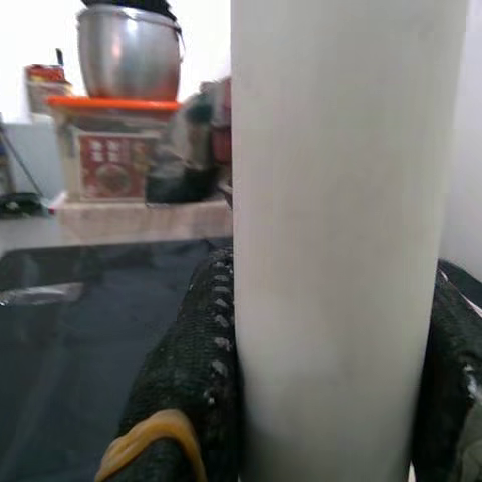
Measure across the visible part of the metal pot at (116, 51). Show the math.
Physical span: about 24.5 cm
Edges: (79, 49), (179, 55)
Span in the image = sqrt((179 - 79)^2 + (55 - 49)^2) = 100 px
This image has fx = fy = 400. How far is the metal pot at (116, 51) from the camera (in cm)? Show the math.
Distance from the camera = focal length * physical span / span in the image = 400 * 24.5 / 100 = 98.0 cm
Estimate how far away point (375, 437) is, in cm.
6.1
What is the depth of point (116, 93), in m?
1.021
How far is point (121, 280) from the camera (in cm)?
61.0
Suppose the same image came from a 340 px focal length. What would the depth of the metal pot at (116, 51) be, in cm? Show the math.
Distance from the camera = focal length * physical span / span in the image = 340 * 24.5 / 100 = 83.3 cm
